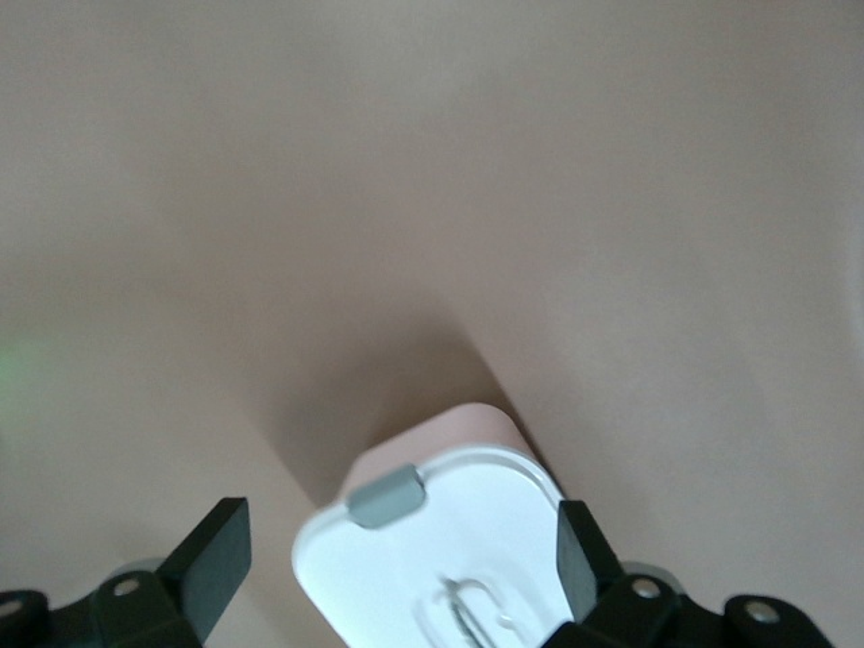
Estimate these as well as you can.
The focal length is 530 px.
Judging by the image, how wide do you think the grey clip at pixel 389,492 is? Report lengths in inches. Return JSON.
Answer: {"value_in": 1.4}
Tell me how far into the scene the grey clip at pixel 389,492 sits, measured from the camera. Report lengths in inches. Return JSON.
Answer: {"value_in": 15.9}
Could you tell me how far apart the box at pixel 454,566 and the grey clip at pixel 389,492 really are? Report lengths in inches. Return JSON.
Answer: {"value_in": 3.6}
